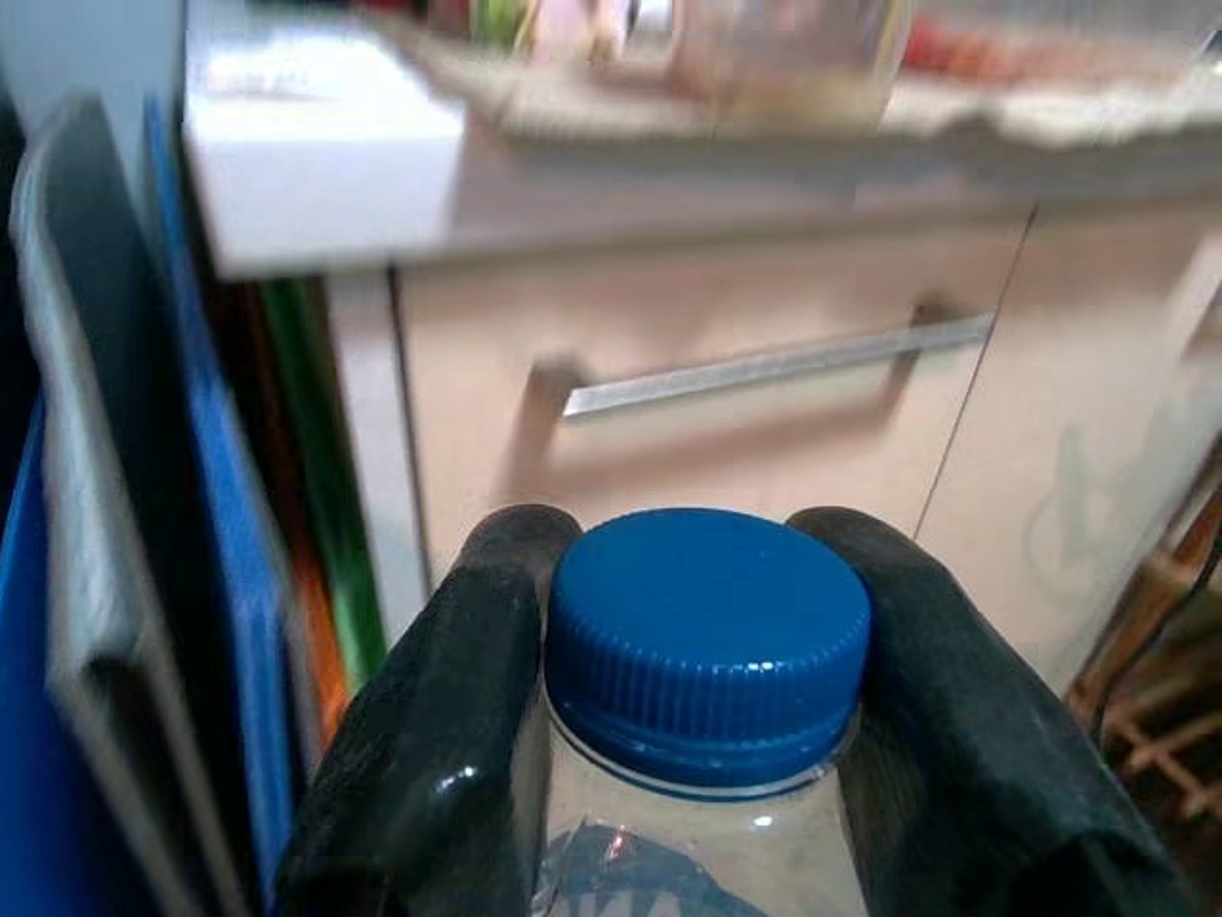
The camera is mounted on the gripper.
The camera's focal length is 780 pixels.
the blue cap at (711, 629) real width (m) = 0.028
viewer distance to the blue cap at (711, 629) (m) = 0.067
